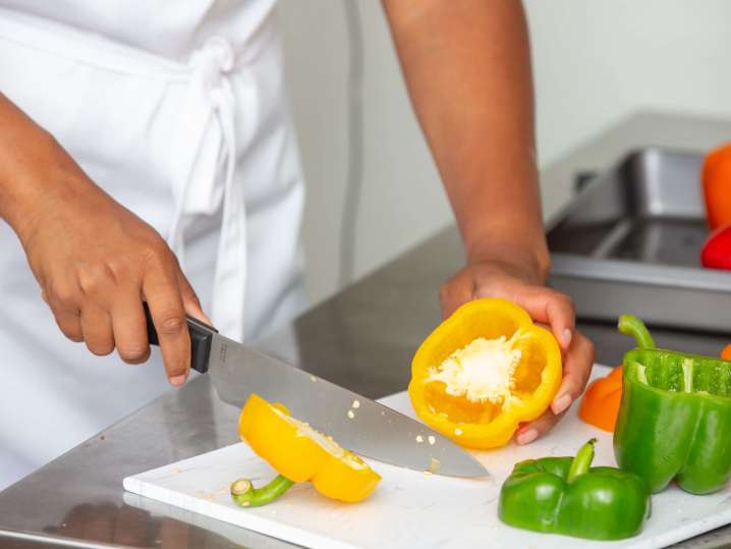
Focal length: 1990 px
A straight line from the halved green bell pepper seen at (574,498) to the chef's knife seen at (322,404) would be 0.2 m long.
Comparing how far the chef's knife seen at (322,404) and the spot at pixel (56,381) are from the camera, the farther is the spot at pixel (56,381).
Judging by eye, the halved green bell pepper seen at (574,498) is 1.1 m from the camera.
